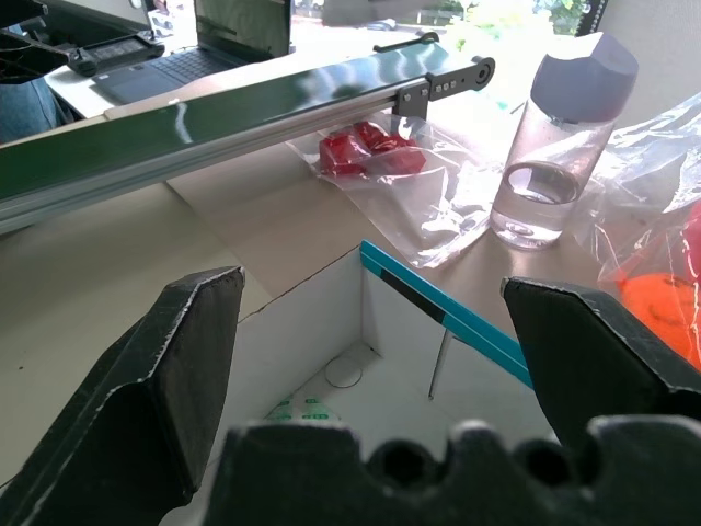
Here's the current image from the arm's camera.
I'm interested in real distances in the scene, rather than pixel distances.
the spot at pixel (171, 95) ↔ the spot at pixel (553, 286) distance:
60.2 cm
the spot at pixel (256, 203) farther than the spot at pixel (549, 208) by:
8.2 cm
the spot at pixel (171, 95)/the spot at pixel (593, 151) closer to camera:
The spot at pixel (593, 151)
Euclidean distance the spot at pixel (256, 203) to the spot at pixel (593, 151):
27.6 cm
